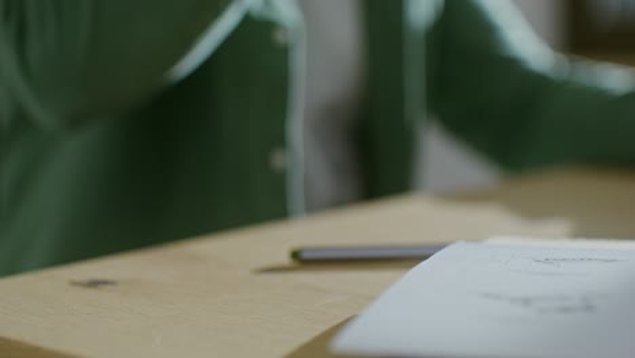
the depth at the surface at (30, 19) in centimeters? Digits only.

132

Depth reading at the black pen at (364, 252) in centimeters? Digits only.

100

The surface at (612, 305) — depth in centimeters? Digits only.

76

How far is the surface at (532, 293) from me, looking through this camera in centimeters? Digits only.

77

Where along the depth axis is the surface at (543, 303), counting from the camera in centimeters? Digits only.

76

